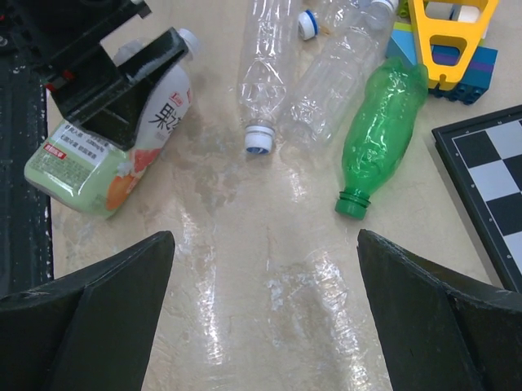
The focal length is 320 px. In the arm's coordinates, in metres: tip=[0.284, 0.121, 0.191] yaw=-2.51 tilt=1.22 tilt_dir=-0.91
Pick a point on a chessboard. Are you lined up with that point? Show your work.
Chessboard: pixel (479, 148)
Where the gripper would land if lowered straight down: (280, 278)
Gap right in the image ≈ 0.203 m
Gap up in the image ≈ 0.124 m
Image right, in the arm's axes = (cos(yaw), sin(yaw)) = (cos(-2.51), sin(-2.51)) = (-0.807, -0.590)
Image up, in the arm's axes = (-sin(yaw), cos(yaw)) = (0.590, -0.807)
Move = gap right * image right + gap up * image up = 0.203 * (-0.807, -0.590) + 0.124 * (0.590, -0.807) = (-0.091, -0.220) m
New position = tip + move = (0.284, 0.121) + (-0.091, -0.220) = (0.193, -0.099) m
Distance to move = sqrt((-0.091)^2 + (-0.220)^2) = 0.238 m
Lined up (within 0.02 m)? 0.238 >= 0.02, so no
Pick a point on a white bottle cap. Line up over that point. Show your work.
White bottle cap: pixel (308, 28)
Where the gripper would land if lowered straight down: (280, 278)
Gap right in the image ≈ 0.039 m
Gap up in the image ≈ 0.294 m
Image right, in the arm's axes = (cos(yaw), sin(yaw)) = (cos(-2.51), sin(-2.51)) = (-0.807, -0.590)
Image up, in the arm's axes = (-sin(yaw), cos(yaw)) = (0.590, -0.807)
Move = gap right * image right + gap up * image up = 0.039 * (-0.807, -0.590) + 0.294 * (0.590, -0.807) = (0.142, -0.260) m
New position = tip + move = (0.284, 0.121) + (0.142, -0.260) = (0.426, -0.139) m
Distance to move = sqrt(0.142^2 + (-0.260)^2) = 0.296 m
Lined up already (within 0.02 m)? 0.296 >= 0.02, so no
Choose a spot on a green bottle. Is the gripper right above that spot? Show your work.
Green bottle: pixel (395, 93)
Where the gripper would land if lowered straight down: (280, 278)
Gap right in the image ≈ 0.115 m
Gap up in the image ≈ 0.165 m
Image right, in the arm's axes = (cos(yaw), sin(yaw)) = (cos(-2.51), sin(-2.51)) = (-0.807, -0.590)
Image up, in the arm's axes = (-sin(yaw), cos(yaw)) = (0.590, -0.807)
Move = gap right * image right + gap up * image up = 0.115 * (-0.807, -0.590) + 0.165 * (0.590, -0.807) = (0.005, -0.201) m
New position = tip + move = (0.284, 0.121) + (0.005, -0.201) = (0.289, -0.080) m
Distance to move = sqrt(0.005^2 + (-0.201)^2) = 0.201 m
Lined up (within 0.02 m)? 0.201 >= 0.02, so no
